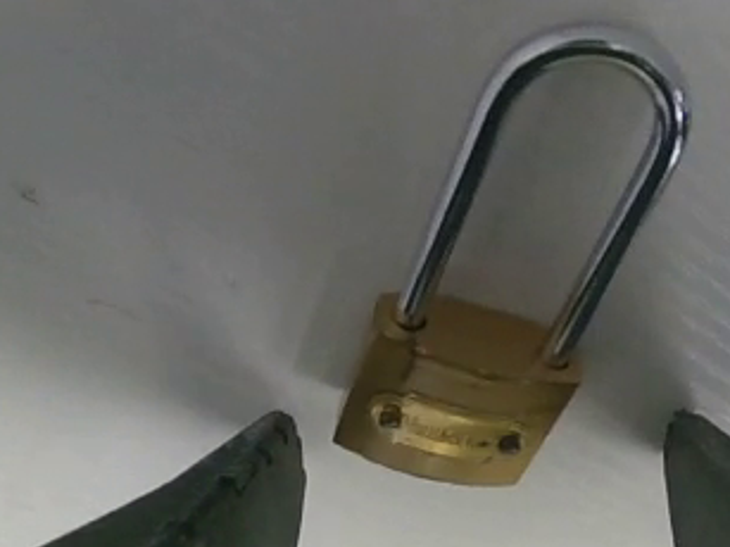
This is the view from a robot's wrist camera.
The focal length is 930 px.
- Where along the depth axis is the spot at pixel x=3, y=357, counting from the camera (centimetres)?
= 15.0
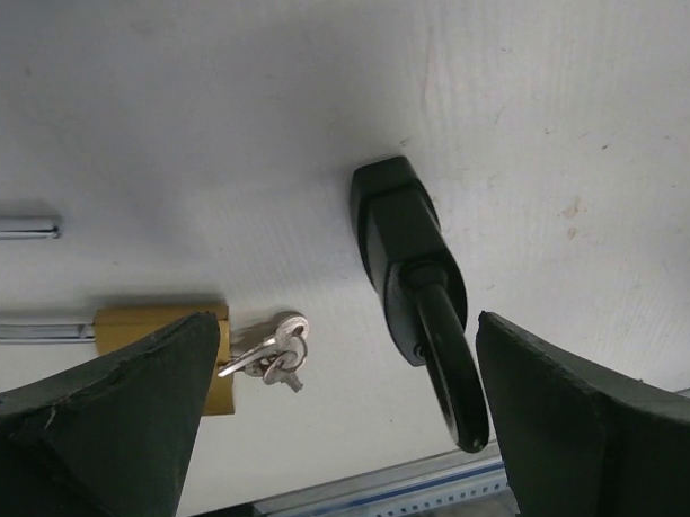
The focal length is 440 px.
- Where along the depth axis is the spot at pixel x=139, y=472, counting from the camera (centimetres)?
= 9.4
